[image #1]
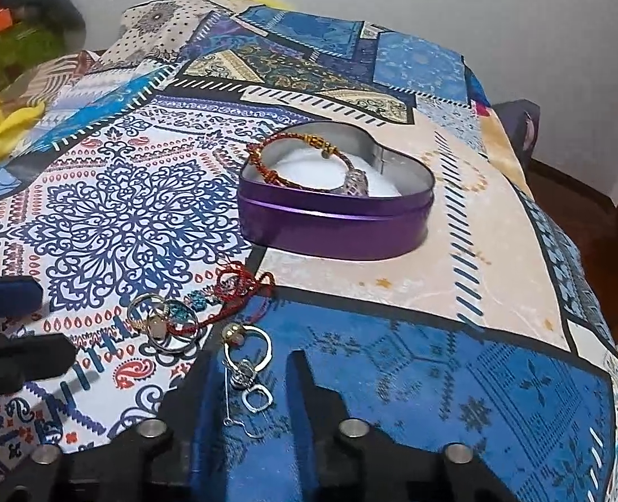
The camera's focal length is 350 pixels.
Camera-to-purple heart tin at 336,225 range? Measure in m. 0.156 m
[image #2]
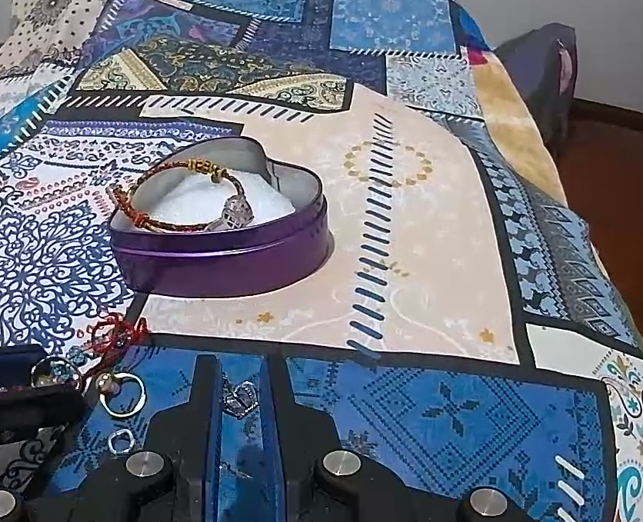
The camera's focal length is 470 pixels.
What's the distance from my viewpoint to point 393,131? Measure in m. 0.321 m
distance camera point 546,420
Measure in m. 0.154 m
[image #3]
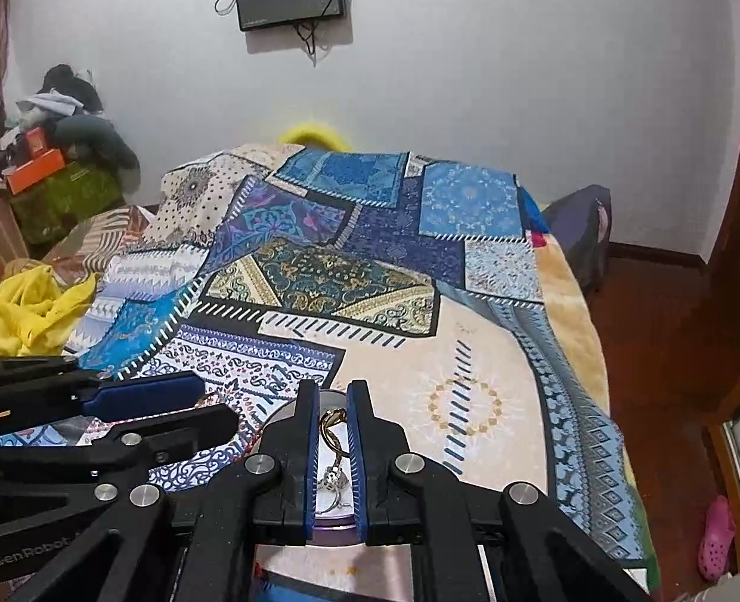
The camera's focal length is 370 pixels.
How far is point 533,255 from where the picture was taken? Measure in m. 0.574 m
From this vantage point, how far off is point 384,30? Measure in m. 1.059 m
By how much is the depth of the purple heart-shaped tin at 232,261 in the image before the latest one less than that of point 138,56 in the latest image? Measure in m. 0.913 m
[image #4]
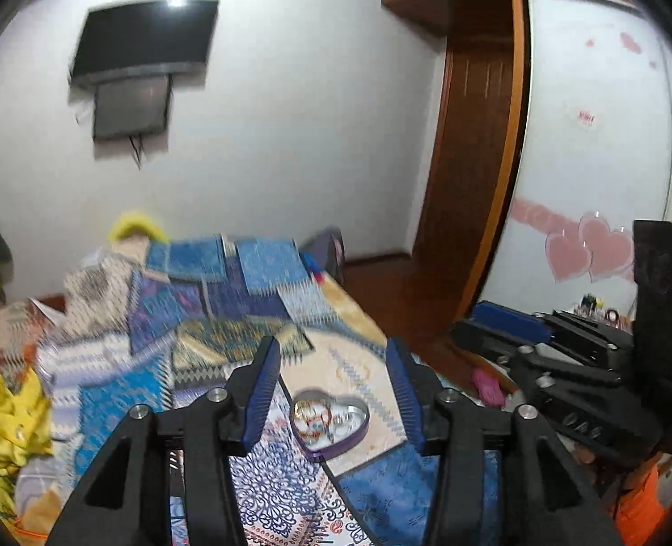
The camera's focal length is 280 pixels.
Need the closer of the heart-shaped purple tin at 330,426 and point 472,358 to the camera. the heart-shaped purple tin at 330,426
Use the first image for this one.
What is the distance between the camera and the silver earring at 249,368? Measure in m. 0.123 m
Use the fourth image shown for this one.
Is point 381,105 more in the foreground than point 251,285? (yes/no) no
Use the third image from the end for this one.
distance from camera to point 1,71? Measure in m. 0.542 m
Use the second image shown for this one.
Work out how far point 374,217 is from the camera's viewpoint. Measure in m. 0.244 m
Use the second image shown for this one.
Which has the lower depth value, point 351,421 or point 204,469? point 204,469
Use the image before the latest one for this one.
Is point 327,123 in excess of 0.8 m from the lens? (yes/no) yes
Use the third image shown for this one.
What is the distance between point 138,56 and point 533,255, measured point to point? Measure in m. 1.690 m
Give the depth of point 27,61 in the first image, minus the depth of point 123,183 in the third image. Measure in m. -0.497 m
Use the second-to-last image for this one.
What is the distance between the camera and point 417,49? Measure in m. 1.093 m
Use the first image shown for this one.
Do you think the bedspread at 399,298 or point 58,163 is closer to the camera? the bedspread at 399,298
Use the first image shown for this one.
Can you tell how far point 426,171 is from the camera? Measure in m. 0.175 m
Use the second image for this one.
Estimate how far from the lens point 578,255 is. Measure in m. 0.249 m
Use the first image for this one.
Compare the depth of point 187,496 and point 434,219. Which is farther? point 434,219
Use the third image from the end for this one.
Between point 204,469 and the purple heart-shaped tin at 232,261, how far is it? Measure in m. 0.126 m
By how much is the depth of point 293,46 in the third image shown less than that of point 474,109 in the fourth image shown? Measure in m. 0.410 m
